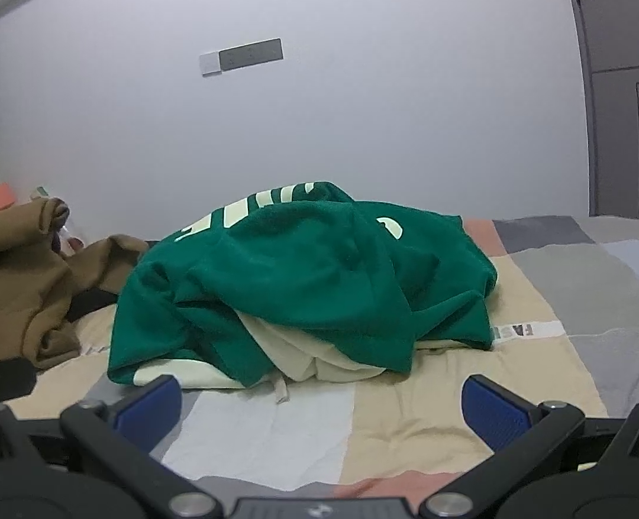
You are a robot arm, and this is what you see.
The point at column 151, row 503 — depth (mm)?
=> 55
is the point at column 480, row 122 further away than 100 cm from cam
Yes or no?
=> Yes.
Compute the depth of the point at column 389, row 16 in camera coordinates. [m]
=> 1.531
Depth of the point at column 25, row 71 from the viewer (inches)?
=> 66.0
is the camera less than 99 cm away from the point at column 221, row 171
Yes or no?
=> No.
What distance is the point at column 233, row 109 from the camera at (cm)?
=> 170.3
